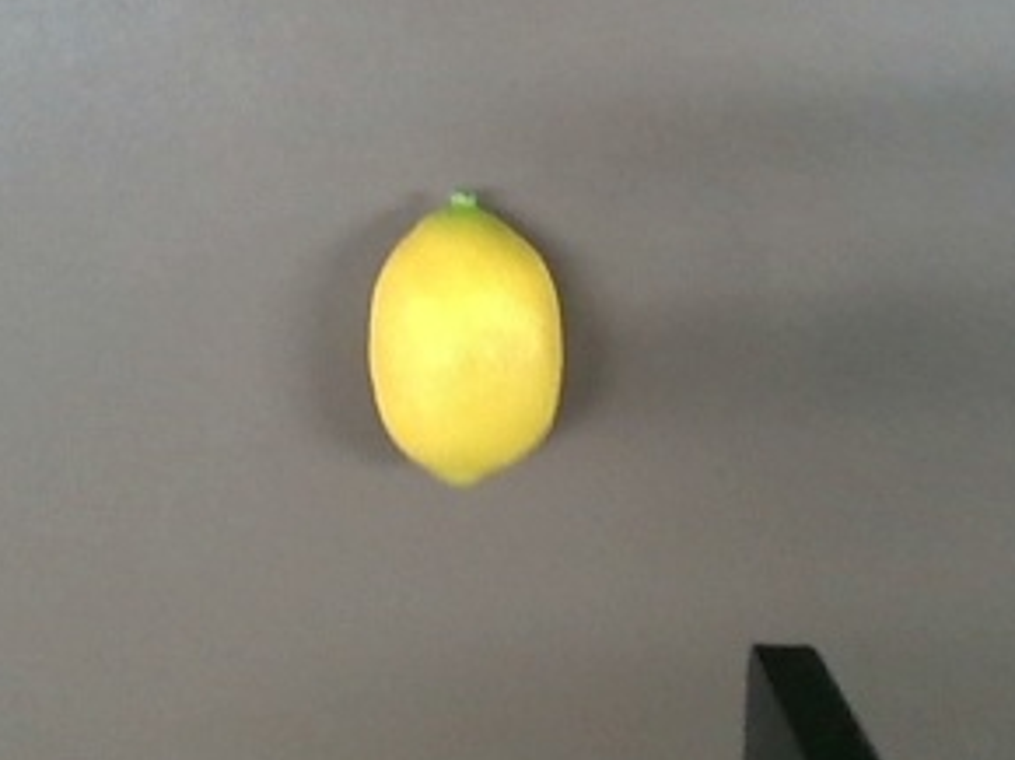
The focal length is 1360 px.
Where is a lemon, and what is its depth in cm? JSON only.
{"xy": [467, 323], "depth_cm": 42.5}
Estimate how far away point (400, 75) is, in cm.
46.8
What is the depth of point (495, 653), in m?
0.490
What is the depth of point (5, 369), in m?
0.474
